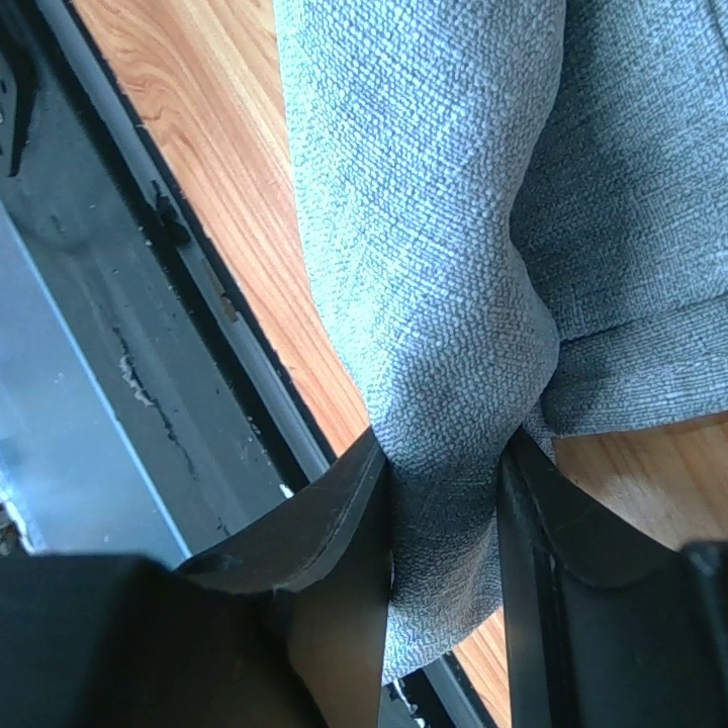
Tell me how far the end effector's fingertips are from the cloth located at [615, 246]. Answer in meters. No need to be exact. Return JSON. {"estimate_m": 0.06}
